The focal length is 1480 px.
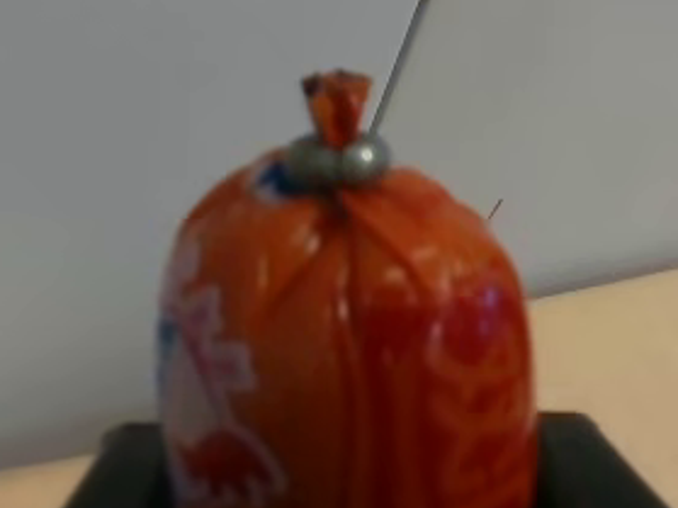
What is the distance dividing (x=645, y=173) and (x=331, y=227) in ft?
1.784

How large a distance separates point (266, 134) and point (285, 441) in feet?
1.285

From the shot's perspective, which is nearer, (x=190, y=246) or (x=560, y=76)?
(x=190, y=246)

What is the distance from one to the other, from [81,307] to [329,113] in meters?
0.410

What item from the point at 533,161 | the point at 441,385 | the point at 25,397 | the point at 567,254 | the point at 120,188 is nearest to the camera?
the point at 441,385

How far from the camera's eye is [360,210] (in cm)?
9.8

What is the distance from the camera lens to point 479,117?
536mm

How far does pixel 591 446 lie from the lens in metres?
0.109

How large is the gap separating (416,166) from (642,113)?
10.8 cm

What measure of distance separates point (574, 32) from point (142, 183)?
0.549ft

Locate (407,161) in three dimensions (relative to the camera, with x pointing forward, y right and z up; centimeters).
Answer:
(53.2, 2.5, 3.3)

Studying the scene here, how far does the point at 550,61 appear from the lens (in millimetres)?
533

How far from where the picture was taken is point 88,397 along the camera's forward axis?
53.8 centimetres

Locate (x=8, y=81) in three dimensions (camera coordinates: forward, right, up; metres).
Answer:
(0.411, -0.092, 0.048)

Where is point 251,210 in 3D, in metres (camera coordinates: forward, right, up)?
(0.099, -0.006, 0.003)

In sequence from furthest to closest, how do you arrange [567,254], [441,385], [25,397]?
[567,254]
[25,397]
[441,385]

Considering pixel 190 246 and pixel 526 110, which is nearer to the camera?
pixel 190 246

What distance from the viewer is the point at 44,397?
52.5 centimetres

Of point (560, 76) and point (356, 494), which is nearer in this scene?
point (356, 494)

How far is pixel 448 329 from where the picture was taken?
0.094m

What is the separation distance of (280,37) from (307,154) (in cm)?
35.9

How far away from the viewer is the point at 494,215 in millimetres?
589

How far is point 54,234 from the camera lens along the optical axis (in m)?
0.466
